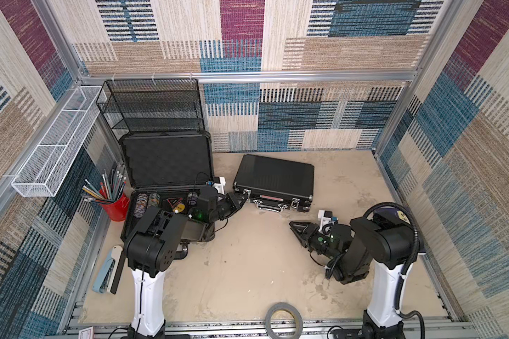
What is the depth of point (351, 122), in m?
1.159
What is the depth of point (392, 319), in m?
0.639
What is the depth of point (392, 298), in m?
0.605
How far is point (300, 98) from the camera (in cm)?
106.3
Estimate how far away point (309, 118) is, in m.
1.144
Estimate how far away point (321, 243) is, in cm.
85.5
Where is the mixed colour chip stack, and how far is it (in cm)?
(140, 206), 100.5 cm
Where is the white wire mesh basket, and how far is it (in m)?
(43, 174), 0.714 m
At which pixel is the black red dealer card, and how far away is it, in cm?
(173, 202), 104.4 cm
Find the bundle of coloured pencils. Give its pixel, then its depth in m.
(108, 190), 0.977 m
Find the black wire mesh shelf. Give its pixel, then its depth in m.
(134, 106), 1.069 m
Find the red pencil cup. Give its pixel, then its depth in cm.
(117, 209), 94.7 cm
